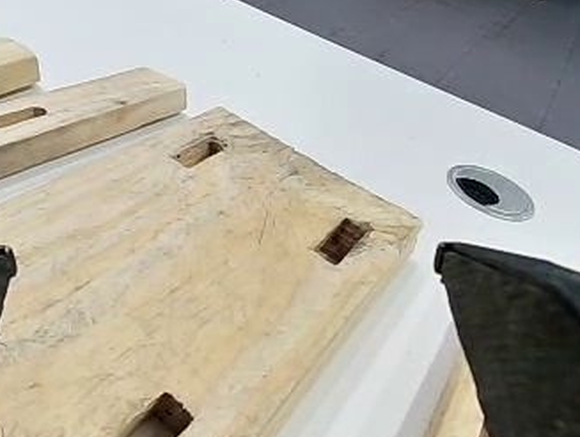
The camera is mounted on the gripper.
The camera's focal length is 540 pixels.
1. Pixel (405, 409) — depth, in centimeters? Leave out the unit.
22.4
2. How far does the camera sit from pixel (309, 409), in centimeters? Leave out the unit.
21.0
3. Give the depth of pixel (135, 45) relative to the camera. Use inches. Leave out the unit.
16.2
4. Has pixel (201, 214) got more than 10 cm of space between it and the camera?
yes
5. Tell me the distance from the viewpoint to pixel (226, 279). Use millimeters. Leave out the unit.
214
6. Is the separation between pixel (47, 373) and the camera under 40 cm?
yes
